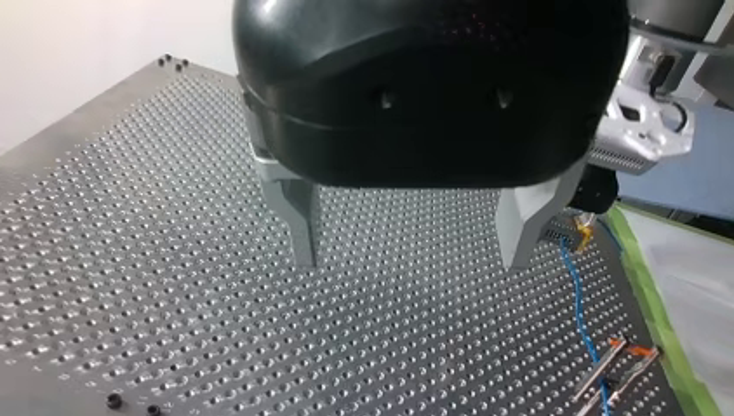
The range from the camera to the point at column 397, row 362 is 50.1 centimetres.
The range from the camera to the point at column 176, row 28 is 139.8 centimetres.
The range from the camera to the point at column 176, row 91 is 84.7 centimetres.
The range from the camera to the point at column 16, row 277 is 46.0 centimetres.
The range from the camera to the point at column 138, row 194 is 60.4 centimetres.
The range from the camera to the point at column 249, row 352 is 46.3 centimetres.
